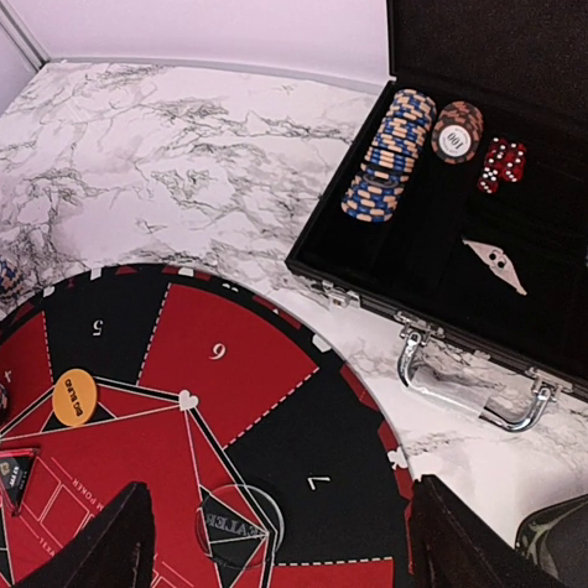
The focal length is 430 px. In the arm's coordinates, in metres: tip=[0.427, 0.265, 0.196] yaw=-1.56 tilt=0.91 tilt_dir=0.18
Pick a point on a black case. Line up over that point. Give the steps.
Black case: pixel (570, 74)
Going straight down, the gripper lands at: (341, 485)
Gap right in the image ≈ 0.211 m
Gap up in the image ≈ 0.258 m
Image right, in the arm's axes = (cos(yaw), sin(yaw)) = (cos(-1.56), sin(-1.56)) = (0.011, -1.000)
Image up, in the arm's axes = (-sin(yaw), cos(yaw)) = (1.000, 0.011)
Move = gap right × image right + gap up × image up = 0.211 × (0.011, -1.000) + 0.258 × (1.000, 0.011) = (0.260, -0.208) m
Goal = tip + move = (0.427, 0.265) + (0.260, -0.208) = (0.687, 0.057) m
Distance to move = √(0.260² + (-0.208)²) = 0.333 m
Lined up to begin with (within 0.02 m)? 0.333 ≥ 0.02, so no
